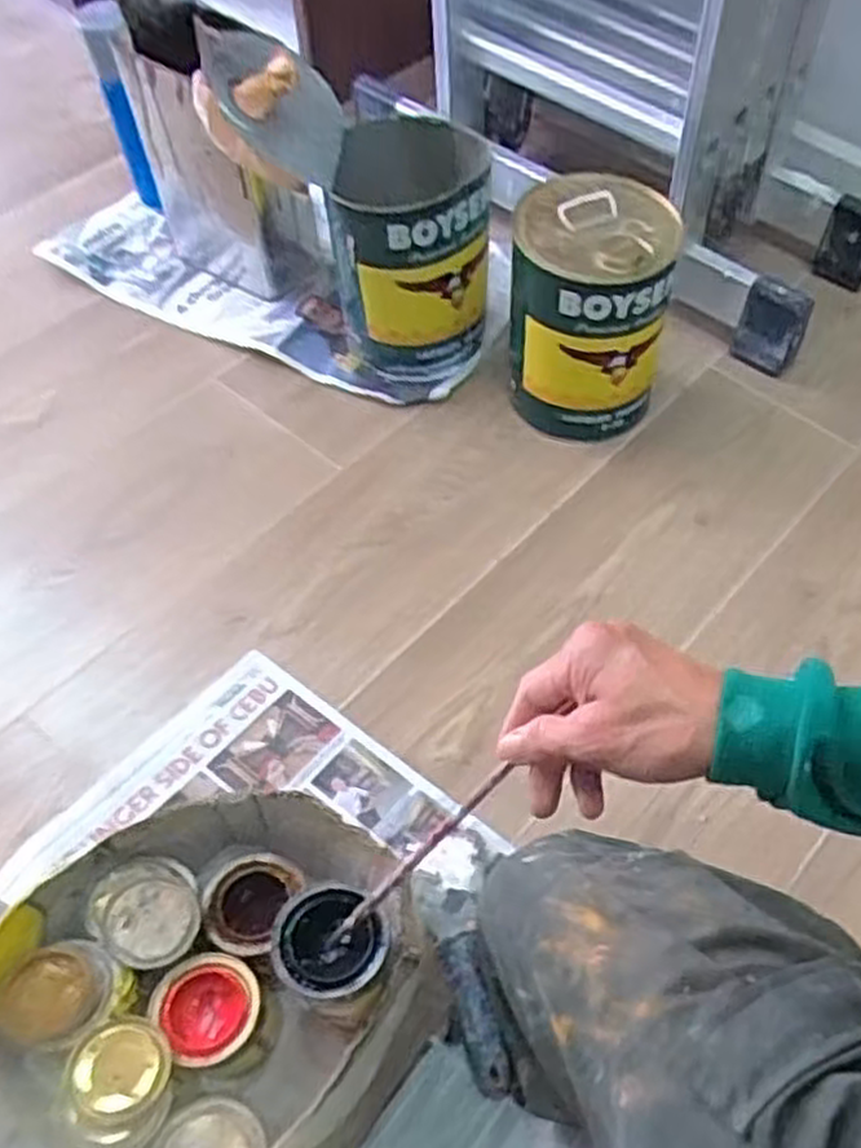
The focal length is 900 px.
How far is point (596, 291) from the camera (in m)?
0.856
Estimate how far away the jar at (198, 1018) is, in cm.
63.8
